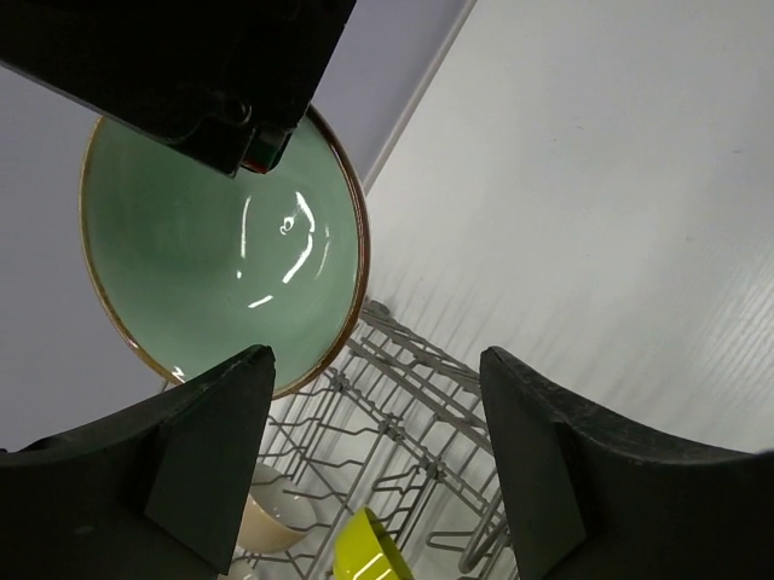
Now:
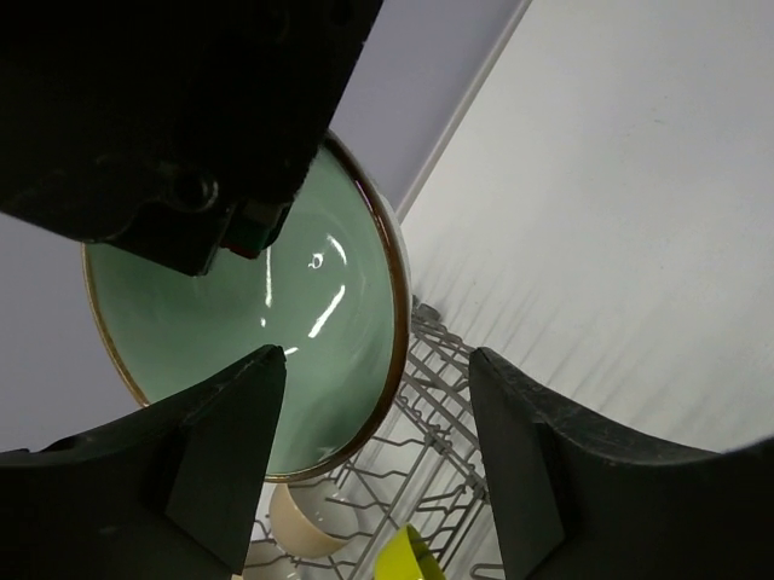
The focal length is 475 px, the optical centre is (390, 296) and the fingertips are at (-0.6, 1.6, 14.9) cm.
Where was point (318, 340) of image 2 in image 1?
[287, 288]
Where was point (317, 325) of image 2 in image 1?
[286, 276]
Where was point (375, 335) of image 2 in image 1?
[336, 291]
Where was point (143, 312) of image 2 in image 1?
[133, 260]
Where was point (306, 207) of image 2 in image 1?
[284, 172]
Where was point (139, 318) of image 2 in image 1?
[129, 265]
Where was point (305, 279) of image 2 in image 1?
[276, 239]
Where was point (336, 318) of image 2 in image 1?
[303, 273]
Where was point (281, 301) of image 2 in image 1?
[254, 258]
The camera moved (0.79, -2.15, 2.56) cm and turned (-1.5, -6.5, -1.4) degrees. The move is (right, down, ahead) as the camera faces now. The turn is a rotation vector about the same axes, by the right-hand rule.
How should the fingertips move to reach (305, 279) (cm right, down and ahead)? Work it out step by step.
Same point in image 1: (276, 239)
Lens distortion: small
Without the rotation = (276, 239) rotated by (1.5, 6.5, 1.4) degrees = (333, 226)
Disparity in y = 226 − 279 = -53 px
Pixels from centre = 226 − 296 = -70 px
Depth = (focal length × move down − pixels from centre × move ahead) ÷ disparity = (475 × (-2.15) − (-70) × 2.56) ÷ (-53) = (-1021.25 − (-179.2)) ÷ (-53) = -842.05 ÷ (-53) = 15.9 cm
Right of the camera = (x − centre x) × depth ÷ focal length = (305 − 390) × 15.9 ÷ 475 = -2.8 cm
Down from the camera = (y − centre y) × depth ÷ focal length = (279 − 296) × 15.9 ÷ 475 = -0.6 cm
From the fingertips = (right, down, depth) − fingertips = (-2.8, -0.6, 15.9) − (-0.6, 1.6, 14.9) = (-2.2, -2.2, 1.0) cm
Would the fingertips close on that exact spot? no
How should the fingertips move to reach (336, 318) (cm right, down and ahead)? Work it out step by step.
Same point in image 1: (303, 273)
Lens distortion: small
Without the rotation = (303, 273) rotated by (1.5, 6.5, 1.4) degrees = (358, 259)
Disparity in y = 259 − 318 = -59 px
Pixels from centre = 259 − 296 = -37 px
Depth = (focal length × move down − pixels from centre × move ahead) ÷ disparity = (475 × (-2.15) − (-37) × 2.56) ÷ (-59) = (-1021.25 − (-94.72)) ÷ (-59) = -926.53 ÷ (-59) = 15.7 cm
Right of the camera = (x − centre x) × depth ÷ focal length = (336 − 390) × 15.7 ÷ 475 = -1.8 cm
Down from the camera = (y − centre y) × depth ÷ focal length = (318 − 296) × 15.7 ÷ 475 = 0.7 cm
From the fingertips = (right, down, depth) − fingertips = (-1.8, 0.7, 15.7) − (-0.6, 1.6, 14.9) = (-1.2, -0.9, 0.8) cm
Would the fingertips close on that exact spot? maybe
